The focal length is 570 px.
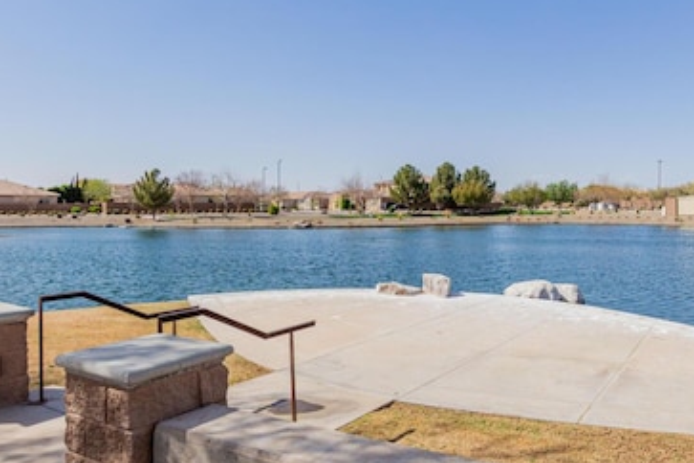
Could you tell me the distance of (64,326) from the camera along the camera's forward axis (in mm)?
9965

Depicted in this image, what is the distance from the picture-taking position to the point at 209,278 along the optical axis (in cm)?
2424

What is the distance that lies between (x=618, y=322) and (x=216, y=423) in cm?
818

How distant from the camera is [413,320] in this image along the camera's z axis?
32.3 ft

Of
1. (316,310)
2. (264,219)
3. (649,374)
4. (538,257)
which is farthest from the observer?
(264,219)

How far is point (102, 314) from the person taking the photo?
11.2 meters

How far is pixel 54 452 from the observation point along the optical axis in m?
4.31

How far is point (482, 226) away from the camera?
75978 millimetres

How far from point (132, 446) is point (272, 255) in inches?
1275

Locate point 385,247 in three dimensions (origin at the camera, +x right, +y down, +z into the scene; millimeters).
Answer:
(2942, 1214, 42022)

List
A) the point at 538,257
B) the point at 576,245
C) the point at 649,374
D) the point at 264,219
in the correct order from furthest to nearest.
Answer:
the point at 264,219
the point at 576,245
the point at 538,257
the point at 649,374

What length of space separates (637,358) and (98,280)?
73.6 ft

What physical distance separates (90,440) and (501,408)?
360 cm

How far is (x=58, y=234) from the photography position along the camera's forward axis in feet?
203

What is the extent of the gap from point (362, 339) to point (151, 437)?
17.8 ft

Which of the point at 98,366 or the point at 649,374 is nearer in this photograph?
the point at 98,366

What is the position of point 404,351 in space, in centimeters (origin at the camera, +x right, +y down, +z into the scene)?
(81, 163, 783)

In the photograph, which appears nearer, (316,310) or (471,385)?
(471,385)

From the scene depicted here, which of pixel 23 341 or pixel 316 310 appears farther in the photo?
pixel 316 310

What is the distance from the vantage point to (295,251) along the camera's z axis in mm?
38443

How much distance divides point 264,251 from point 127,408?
35.5 metres

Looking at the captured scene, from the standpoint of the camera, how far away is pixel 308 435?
3.01 metres

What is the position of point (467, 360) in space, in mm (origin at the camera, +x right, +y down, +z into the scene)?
(1565, 1657, 7308)
